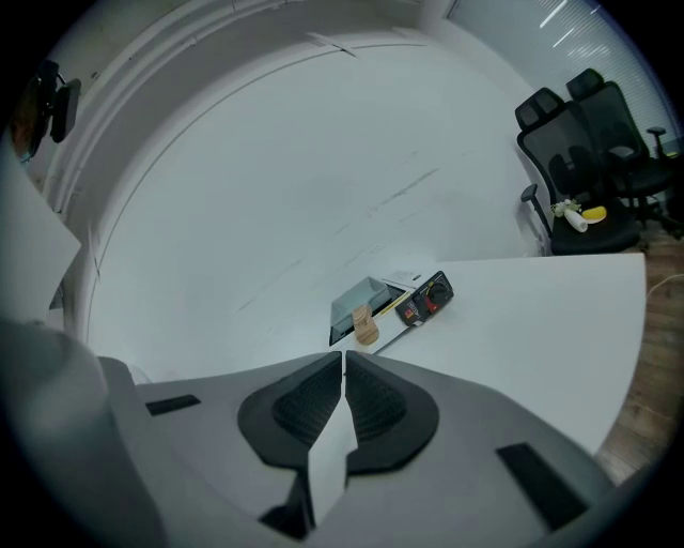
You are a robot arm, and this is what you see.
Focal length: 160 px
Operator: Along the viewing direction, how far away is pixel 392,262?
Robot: 59.7 centimetres
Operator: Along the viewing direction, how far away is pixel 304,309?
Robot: 59.2 centimetres
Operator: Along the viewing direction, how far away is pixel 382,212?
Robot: 58.9 centimetres
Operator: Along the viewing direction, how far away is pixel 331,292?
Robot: 59.3 centimetres
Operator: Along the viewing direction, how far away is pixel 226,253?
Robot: 57.3 centimetres
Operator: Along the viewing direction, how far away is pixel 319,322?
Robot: 59.6 centimetres
